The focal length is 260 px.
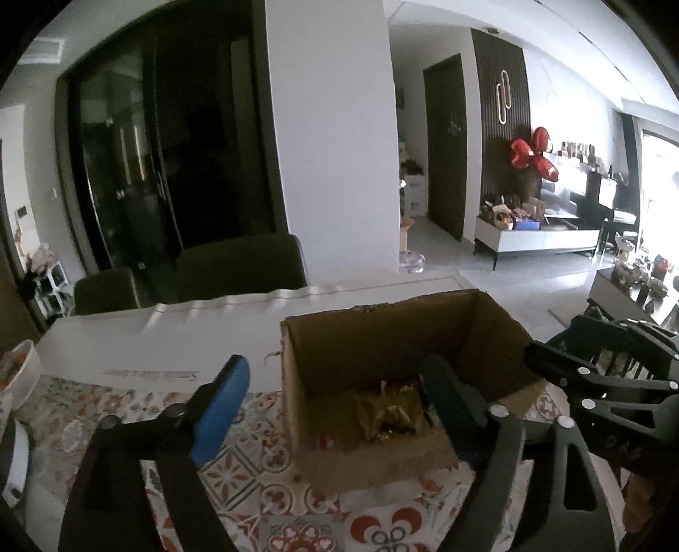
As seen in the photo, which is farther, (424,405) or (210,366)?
(210,366)

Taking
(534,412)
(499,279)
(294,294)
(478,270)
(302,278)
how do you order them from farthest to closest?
(478,270), (499,279), (302,278), (294,294), (534,412)

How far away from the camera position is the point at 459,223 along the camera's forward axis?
2.551 metres

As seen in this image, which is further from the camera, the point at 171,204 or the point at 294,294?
the point at 171,204

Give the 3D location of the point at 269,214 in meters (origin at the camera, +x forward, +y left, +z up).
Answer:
(1.336, 0.362, 0.401)

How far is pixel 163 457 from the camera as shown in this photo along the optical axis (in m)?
0.054

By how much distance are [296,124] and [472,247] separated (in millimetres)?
2083

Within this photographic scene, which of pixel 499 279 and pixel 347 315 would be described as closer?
pixel 347 315

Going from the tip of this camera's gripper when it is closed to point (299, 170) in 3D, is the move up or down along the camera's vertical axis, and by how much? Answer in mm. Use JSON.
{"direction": "up", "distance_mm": 601}

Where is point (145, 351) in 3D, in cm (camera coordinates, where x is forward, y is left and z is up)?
(43.8, 40.8, -13.5)

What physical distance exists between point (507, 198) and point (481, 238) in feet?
1.685

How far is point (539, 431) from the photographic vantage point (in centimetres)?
6.3

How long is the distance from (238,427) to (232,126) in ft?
4.689

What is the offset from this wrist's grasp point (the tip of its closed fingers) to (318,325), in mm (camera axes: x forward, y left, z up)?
(134, 18, -3)

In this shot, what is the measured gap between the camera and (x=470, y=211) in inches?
89.98

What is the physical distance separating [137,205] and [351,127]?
4.312 ft

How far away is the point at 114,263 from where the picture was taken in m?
1.334

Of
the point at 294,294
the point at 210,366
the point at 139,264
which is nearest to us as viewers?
the point at 210,366

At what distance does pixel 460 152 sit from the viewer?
222.2cm

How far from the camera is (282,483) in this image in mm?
235

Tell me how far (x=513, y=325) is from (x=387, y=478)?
0.201 m

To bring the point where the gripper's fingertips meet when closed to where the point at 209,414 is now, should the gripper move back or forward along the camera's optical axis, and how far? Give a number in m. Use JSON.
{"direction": "back", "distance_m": 0.051}

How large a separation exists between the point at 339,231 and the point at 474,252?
170.0 centimetres

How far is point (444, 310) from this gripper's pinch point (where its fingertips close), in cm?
19.5

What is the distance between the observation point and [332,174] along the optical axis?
1.179 metres

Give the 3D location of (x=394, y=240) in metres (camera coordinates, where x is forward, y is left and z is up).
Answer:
(1.404, -0.321, 0.269)

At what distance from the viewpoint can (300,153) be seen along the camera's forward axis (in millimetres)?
1106
